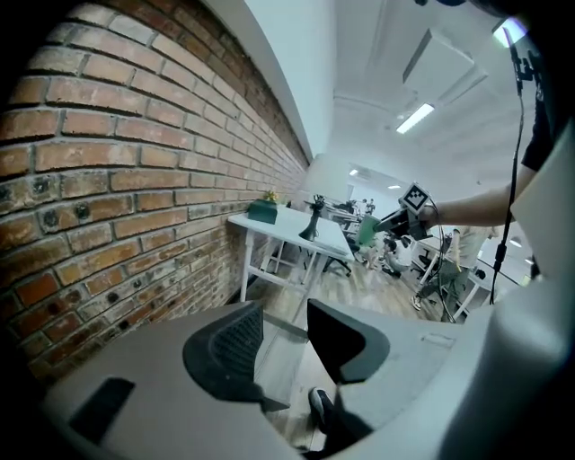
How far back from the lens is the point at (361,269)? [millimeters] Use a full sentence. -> From where the picture was taken, the point at (361,269) is about 2251 mm away.
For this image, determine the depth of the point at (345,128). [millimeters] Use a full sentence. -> The point at (345,128) has a depth from the camera of 2950 mm.
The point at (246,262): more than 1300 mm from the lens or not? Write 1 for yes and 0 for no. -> 0
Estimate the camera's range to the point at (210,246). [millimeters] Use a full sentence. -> From the viewpoint of this photo, the point at (210,246) is 585 mm away.
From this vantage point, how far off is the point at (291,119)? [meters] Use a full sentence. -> From the lens, the point at (291,119) is about 0.797 m away.
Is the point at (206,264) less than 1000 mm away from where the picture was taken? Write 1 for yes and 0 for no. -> 1
